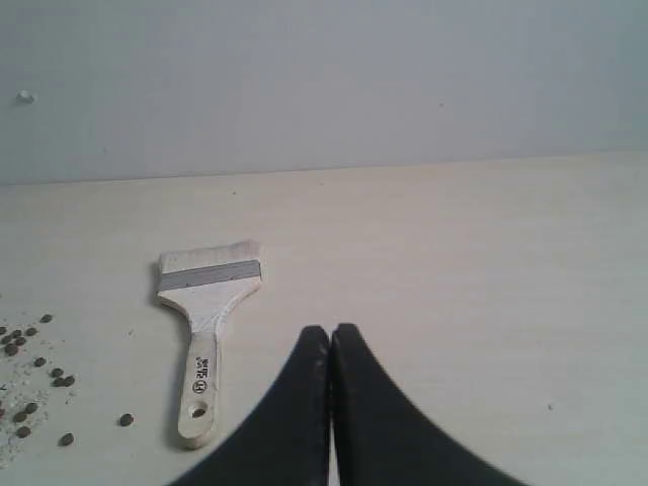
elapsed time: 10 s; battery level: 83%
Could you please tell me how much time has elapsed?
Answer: The elapsed time is 10 seconds.
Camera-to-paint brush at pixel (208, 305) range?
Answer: 44.9 cm
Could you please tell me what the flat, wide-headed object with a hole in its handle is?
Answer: A paint brush
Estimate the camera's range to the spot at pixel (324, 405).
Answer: 8.8 cm
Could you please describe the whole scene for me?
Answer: The view looks across a pale, mostly empty surface that meets a plain bluish-grey backdrop. On the left are a flat, light-coloured brush and a scattering of small dark, bean-like pieces. A dark, pointed gripper reaches in from the bottom edge.
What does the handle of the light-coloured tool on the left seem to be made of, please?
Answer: It seems to be made of wood.
